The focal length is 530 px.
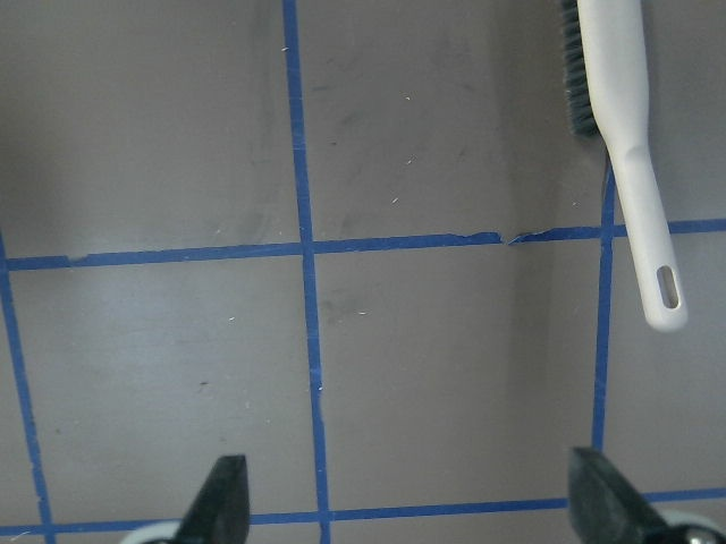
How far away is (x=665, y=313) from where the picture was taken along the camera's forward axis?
341mm

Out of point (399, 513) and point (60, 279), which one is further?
point (399, 513)

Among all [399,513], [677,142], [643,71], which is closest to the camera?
[643,71]

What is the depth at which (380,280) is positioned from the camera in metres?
0.422

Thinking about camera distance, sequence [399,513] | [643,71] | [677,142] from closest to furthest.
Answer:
[643,71]
[677,142]
[399,513]

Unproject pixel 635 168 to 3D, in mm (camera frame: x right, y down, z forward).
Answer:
(179, -70, 347)

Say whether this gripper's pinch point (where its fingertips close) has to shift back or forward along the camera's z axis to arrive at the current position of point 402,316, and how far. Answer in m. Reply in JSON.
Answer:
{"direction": "forward", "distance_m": 0.267}

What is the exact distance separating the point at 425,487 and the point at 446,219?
23.4cm

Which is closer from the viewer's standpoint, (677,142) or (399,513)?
(677,142)

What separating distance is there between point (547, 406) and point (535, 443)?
0.116 feet

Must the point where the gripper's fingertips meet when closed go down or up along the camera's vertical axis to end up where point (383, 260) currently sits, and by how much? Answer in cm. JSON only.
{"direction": "up", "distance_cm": 6.9}

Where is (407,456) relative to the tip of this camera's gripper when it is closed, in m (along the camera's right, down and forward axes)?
(0.025, 0.099, 0.292)

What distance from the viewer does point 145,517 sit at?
0.462 metres

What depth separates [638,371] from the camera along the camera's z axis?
0.438 m

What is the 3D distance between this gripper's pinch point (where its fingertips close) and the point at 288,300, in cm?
27.6

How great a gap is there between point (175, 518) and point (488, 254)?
0.354m

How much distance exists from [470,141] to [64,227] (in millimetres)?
323

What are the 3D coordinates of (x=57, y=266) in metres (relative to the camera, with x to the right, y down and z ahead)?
(-0.244, -0.006, 0.418)

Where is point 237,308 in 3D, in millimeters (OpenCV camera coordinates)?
(-102, 28, 426)

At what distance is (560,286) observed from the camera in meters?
0.424

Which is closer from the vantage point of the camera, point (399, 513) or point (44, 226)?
point (44, 226)

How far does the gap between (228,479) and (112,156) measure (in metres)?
0.345

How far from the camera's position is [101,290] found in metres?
0.422

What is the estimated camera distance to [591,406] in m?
0.444

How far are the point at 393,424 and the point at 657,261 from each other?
0.239 m

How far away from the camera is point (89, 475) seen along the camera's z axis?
1.488ft

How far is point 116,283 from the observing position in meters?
0.421
